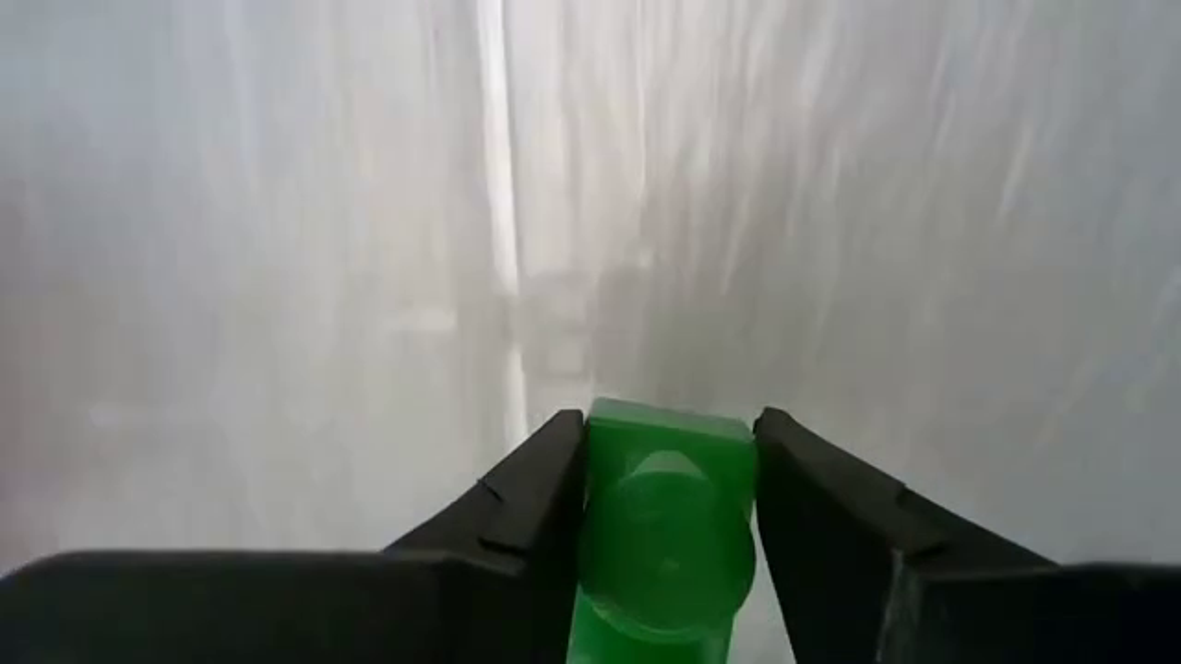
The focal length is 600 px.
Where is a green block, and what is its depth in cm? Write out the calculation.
Pixel: (667, 546)
Edges: (584, 530), (752, 543)
Apparent span = √((752 - 584)² + (543 - 530)²) = 169 px
Actual span ≈ 2.5 cm
Distance from the camera = focal length · actual span / apparent span = 600 · 2.5 / 169 = 8.9 cm
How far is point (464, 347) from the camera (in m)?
0.16
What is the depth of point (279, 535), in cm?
18.1
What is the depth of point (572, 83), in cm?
15.0
